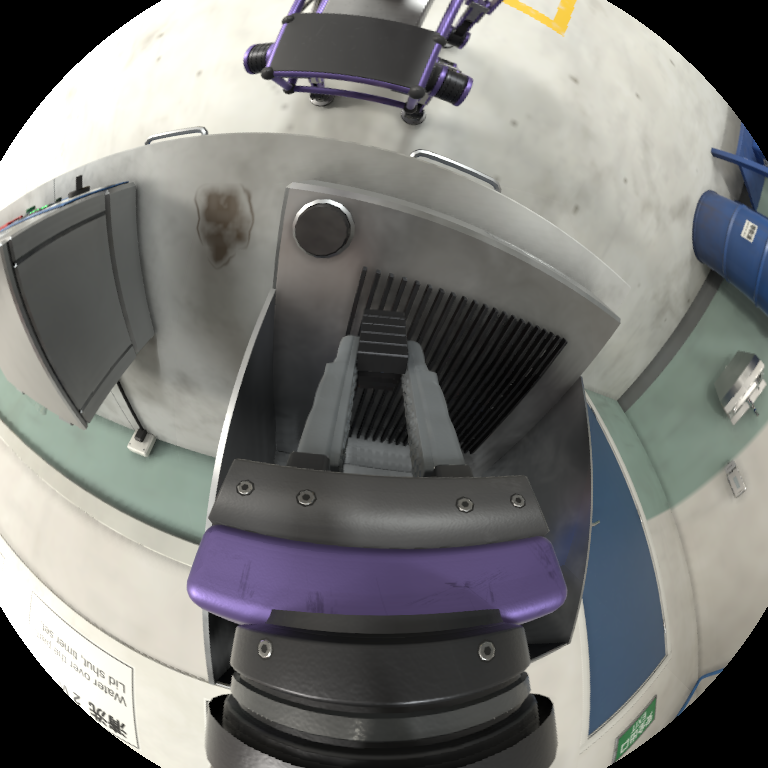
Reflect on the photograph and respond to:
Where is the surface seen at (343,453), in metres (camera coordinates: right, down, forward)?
(-0.014, 0.024, 0.089)

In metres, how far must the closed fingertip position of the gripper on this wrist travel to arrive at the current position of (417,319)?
0.092

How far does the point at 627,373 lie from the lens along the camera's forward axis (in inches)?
60.60

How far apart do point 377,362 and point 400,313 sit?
0.147 feet

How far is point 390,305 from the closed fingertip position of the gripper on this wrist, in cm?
9.1

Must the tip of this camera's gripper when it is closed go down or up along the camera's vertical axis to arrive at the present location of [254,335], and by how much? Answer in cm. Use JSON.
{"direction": "up", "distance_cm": 2.0}

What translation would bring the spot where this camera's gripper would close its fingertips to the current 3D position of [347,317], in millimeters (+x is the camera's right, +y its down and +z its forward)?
(-33, -43, 83)

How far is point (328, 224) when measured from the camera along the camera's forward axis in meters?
0.177

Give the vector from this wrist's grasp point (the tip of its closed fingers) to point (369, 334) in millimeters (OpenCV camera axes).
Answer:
(-5, -5, -29)

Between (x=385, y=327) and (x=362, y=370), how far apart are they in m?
0.029

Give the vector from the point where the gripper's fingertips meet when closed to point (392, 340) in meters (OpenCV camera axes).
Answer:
(0.007, -0.001, -0.031)

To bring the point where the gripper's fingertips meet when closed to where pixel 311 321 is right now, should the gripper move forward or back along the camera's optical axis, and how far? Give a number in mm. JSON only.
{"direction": "forward", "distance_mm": 85}

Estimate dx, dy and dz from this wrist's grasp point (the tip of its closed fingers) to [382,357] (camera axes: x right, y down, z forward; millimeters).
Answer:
(2, 8, -38)

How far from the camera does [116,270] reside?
0.657 ft

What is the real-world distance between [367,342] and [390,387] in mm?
66

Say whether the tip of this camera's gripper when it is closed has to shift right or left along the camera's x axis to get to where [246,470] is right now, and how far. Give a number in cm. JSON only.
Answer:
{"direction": "left", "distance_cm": 3.2}

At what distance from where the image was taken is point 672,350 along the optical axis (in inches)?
48.08

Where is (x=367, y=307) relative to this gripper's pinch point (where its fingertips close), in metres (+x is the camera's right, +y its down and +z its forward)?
(-0.013, -0.048, 0.067)

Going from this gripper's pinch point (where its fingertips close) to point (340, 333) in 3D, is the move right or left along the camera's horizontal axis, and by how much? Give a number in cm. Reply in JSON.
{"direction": "left", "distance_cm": 4.1}

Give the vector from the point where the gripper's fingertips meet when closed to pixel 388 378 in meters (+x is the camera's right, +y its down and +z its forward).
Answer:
(0.005, 0.018, -0.005)
